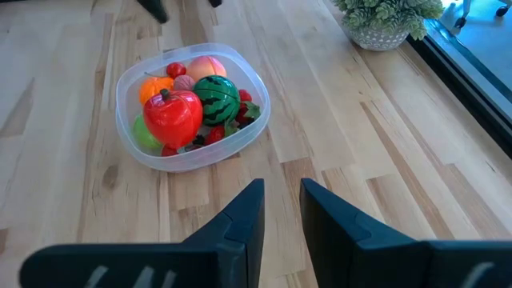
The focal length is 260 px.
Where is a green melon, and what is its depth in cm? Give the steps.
Pixel: (216, 90)
Opposite edges: (211, 76), (224, 122)
Apparent span = sqrt((224 - 211)^2 + (122 - 76)^2) = 48 px
Actual span ≈ 5.6 cm
Distance from the camera = focal length * actual span / apparent span = 260 * 5.6 / 48 = 30.3 cm
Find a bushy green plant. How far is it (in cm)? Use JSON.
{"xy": [392, 16], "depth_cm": 34.8}
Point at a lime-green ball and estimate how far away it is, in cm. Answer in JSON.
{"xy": [146, 140], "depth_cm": 28.5}
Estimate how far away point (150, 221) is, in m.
0.273
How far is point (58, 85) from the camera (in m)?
0.385
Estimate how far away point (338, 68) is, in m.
0.408
